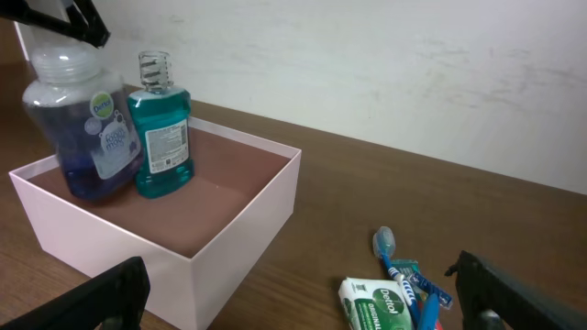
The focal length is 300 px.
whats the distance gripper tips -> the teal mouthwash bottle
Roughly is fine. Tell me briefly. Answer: Close to 289 mm.
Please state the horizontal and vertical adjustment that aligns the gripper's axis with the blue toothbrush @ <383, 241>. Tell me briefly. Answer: It's 102 mm to the right and 144 mm down.
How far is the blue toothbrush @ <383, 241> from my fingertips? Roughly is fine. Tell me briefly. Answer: The gap is 261 mm.
